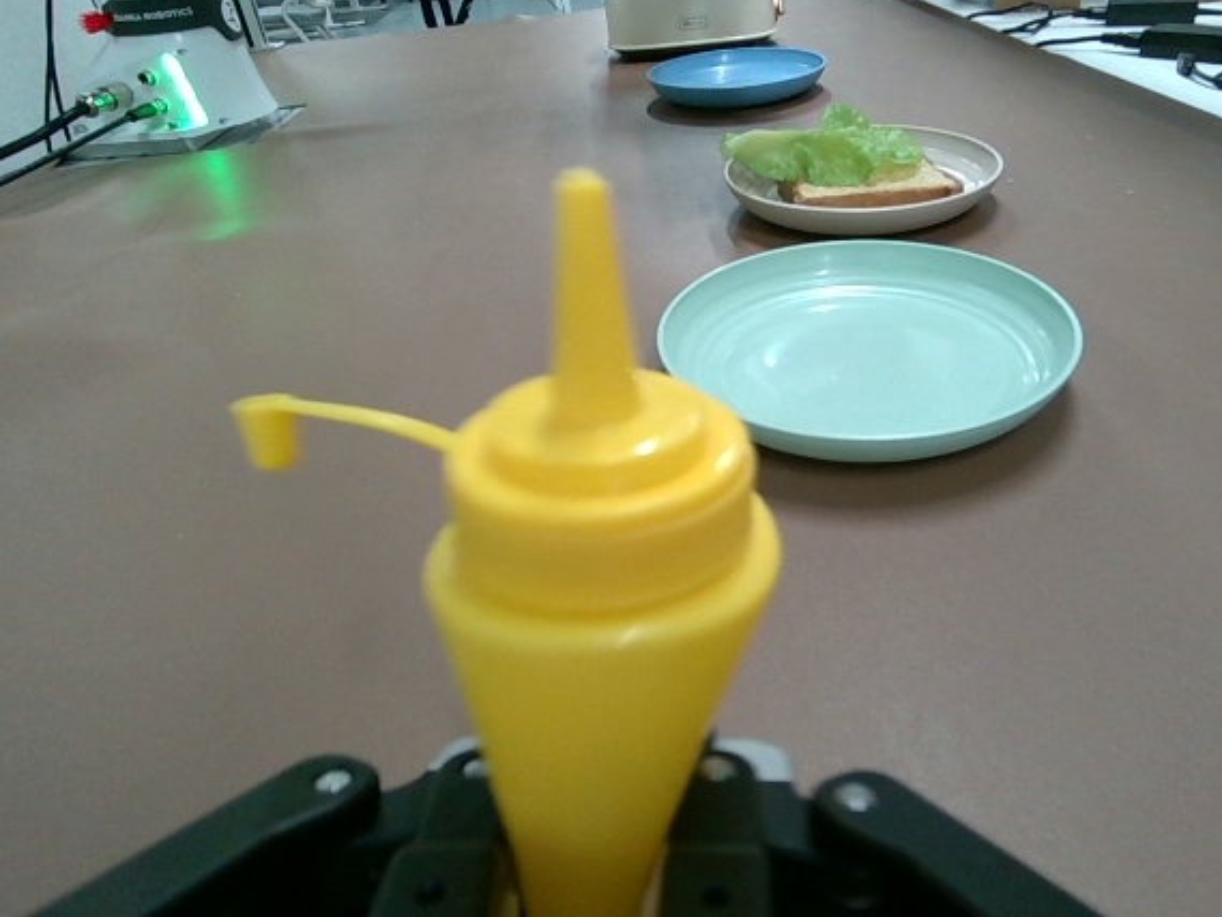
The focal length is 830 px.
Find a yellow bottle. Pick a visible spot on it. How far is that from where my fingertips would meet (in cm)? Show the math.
Where the fingertips would meet: at (637, 707), depth: about 16.4 cm
Yellow bottle: at (604, 563), depth: about 8.9 cm
Ahead = object depth - fingertip depth = 8.9 - 16.4 = -7.5 cm
Right of the fingertips: about 0.1 cm
Down from the fingertips: about -4.3 cm
Distance = sqrt(ahead^2 + right^2 + down^2) = sqrt((-7.5)^2 + 0.1^2 + (-4.3)^2) = 8.6 cm
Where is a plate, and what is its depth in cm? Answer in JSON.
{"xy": [851, 348], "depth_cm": 41.9}
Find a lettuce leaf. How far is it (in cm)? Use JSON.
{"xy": [847, 153], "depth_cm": 58.3}
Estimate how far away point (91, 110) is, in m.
0.912
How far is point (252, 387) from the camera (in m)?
0.453
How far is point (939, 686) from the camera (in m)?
0.255
